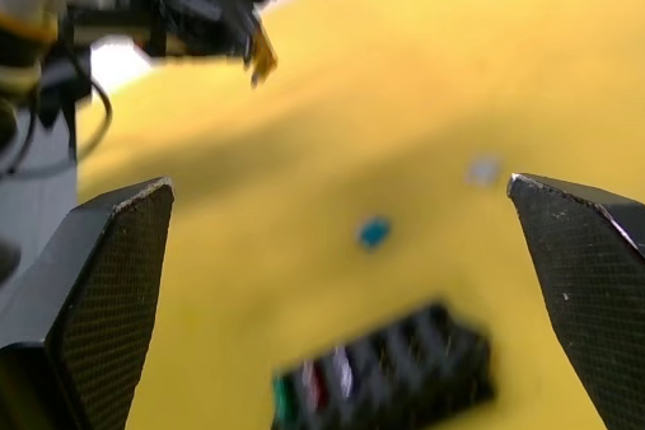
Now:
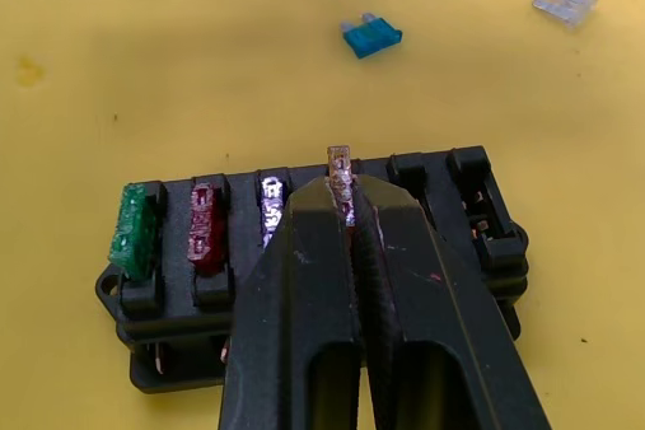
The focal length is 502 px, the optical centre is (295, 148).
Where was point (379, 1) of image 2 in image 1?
[373, 203]
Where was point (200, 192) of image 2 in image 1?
[307, 371]
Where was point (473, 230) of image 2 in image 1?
[446, 347]
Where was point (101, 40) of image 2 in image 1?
[219, 286]
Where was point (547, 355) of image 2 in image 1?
[522, 400]
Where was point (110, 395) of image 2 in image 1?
out of view
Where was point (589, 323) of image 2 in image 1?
[542, 373]
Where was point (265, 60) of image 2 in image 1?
[315, 268]
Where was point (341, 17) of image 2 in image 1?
[351, 223]
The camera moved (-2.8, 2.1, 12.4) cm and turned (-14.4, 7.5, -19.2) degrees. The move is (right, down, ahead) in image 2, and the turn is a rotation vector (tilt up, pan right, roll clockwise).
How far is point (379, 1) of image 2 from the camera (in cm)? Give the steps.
Same point in image 1: (373, 203)
Lens distortion: small
Without the rotation = (373, 203) rotated by (14.4, -7.5, 19.2) degrees = (306, 90)
Parallax in y = 90 − 1 = 89 px
Pixels from centre = 90 − 148 = -58 px
Depth = (focal length × move down − pixels from centre × move ahead) ÷ parallax = (502 × 2.1 − (-58) × 12.4) ÷ 89 = (1054.2 − (-719.2)) ÷ 89 = 1773.4 ÷ 89 = 19.9 cm
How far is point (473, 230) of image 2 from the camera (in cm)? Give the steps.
Same point in image 1: (446, 347)
Lens distortion: small
Without the rotation = (446, 347) rotated by (14.4, -7.5, 19.2) degrees = (323, 235)
Parallax in x = 323 − 473 = -150 px
Pixels from centre = 323 − 295 = 28 px
Depth = (focal length × move right − pixels from centre × move ahead) ÷ parallax = (502 × (-2.8) − 28 × 12.4) ÷ (-150) = (-1405.6 − 347.2) ÷ (-150) = -1752.8 ÷ (-150) = 11.7 cm
